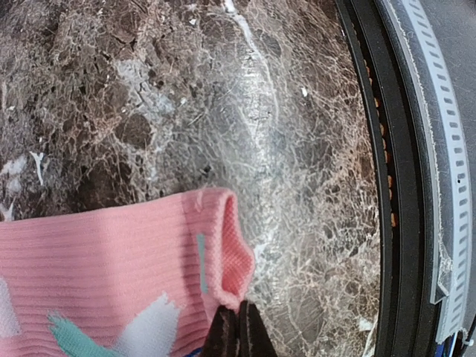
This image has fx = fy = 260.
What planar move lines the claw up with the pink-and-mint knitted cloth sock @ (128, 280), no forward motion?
2 inches to the left, 0 inches up.
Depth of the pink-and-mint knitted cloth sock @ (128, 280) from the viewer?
4 inches.
